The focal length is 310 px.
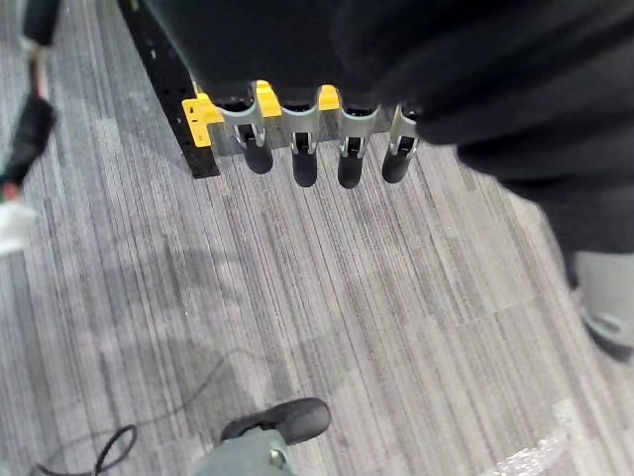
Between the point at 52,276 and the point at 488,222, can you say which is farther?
the point at 488,222

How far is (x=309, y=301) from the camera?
0.613 m

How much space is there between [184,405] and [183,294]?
19.4 centimetres

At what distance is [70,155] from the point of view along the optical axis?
59.2cm

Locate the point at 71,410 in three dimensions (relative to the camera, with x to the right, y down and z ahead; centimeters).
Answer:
(-41.8, 25.5, 50.8)

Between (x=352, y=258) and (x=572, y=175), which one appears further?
(x=352, y=258)

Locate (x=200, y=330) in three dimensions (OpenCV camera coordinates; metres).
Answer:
(-0.228, 0.138, 0.569)

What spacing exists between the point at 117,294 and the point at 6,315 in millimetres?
174

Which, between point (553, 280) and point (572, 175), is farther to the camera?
point (553, 280)

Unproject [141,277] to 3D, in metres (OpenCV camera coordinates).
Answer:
(-0.339, 0.039, 0.571)

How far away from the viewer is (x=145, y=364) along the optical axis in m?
0.544

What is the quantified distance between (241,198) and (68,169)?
1.061 feet

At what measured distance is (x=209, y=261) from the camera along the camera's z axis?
596 millimetres

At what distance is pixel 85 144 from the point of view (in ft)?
1.970

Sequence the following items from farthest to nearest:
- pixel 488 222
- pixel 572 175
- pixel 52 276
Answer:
pixel 488 222 → pixel 52 276 → pixel 572 175

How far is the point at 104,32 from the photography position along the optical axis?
0.652 meters

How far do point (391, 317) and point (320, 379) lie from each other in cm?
18.7

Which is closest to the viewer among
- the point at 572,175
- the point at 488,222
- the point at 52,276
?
the point at 572,175

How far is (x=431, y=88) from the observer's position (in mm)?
64

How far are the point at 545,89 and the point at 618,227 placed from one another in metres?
0.052

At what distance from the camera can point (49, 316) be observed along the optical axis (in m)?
0.529

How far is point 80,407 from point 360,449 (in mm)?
487

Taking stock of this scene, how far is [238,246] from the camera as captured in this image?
2.008ft
